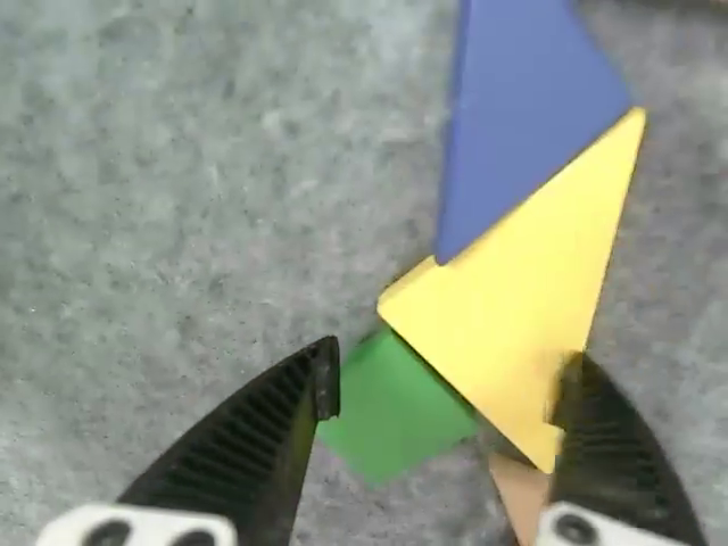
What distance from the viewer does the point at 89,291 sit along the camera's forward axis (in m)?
0.141

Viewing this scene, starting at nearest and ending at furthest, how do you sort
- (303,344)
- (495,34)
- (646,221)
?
1. (495,34)
2. (646,221)
3. (303,344)

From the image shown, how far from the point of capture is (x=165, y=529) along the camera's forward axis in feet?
0.237

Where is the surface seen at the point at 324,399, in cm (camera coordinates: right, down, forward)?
(-0.7, 2.9, 11.3)

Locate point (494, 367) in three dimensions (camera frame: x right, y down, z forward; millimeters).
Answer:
(34, 25, 130)

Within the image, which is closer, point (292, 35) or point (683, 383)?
point (292, 35)

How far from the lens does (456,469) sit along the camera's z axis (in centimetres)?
15.9

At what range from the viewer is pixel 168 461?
86 mm

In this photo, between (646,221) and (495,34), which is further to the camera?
(646,221)

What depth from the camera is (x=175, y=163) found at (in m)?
0.122

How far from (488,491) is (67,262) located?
14.0cm

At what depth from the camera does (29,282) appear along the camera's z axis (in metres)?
0.142

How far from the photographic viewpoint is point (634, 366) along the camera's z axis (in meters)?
0.136

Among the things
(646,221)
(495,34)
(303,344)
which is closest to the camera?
(495,34)

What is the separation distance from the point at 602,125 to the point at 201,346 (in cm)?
11.4

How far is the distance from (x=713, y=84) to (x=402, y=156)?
63 mm

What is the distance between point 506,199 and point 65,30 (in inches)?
4.00

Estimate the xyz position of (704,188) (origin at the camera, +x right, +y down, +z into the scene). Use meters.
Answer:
(0.075, -0.017, 0.113)

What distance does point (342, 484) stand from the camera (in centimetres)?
16.7

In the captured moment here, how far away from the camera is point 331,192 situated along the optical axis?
0.400ft

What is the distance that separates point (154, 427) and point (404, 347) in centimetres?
8.8

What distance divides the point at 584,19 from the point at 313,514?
16.2 cm

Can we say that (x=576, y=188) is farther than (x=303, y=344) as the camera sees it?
No
